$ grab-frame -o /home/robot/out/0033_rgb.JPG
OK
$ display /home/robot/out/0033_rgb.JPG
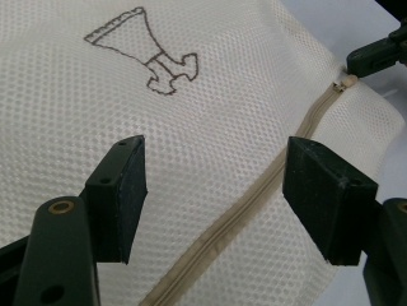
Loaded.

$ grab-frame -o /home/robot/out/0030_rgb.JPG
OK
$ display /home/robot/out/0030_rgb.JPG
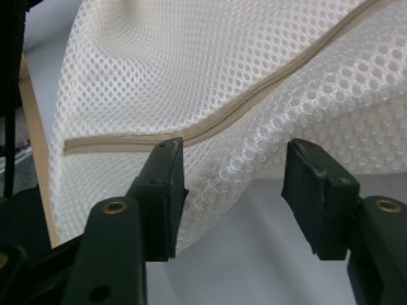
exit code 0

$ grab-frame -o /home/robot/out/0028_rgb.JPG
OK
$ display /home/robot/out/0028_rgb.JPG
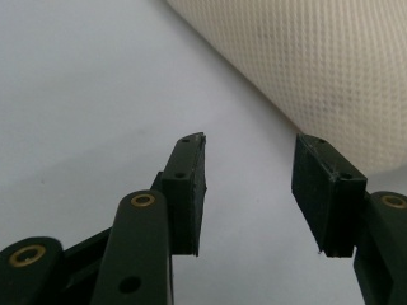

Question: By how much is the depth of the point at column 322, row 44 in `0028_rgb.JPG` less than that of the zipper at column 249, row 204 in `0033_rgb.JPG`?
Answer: 3.1 centimetres.

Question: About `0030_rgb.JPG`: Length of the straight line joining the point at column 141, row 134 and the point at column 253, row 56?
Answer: Around 8.3 centimetres.

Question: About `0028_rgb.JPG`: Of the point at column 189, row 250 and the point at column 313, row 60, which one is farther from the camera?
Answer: The point at column 313, row 60.

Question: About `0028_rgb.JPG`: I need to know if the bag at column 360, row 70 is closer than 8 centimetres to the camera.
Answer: No.

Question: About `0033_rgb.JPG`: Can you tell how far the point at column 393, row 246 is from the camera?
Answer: Around 6.3 centimetres.

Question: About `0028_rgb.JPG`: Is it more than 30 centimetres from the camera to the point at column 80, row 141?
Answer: No.

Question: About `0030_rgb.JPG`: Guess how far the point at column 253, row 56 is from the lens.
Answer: Around 16.6 centimetres.

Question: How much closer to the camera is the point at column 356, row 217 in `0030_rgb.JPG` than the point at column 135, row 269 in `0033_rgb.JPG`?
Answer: 7.4 centimetres.

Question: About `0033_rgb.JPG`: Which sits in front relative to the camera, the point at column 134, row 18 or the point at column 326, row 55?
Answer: The point at column 134, row 18.

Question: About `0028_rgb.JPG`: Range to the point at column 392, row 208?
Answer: Around 6.6 centimetres.

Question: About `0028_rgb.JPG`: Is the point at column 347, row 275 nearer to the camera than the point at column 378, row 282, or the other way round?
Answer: The point at column 378, row 282.

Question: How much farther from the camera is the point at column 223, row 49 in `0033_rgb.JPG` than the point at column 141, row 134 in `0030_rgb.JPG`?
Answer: 5.9 centimetres.

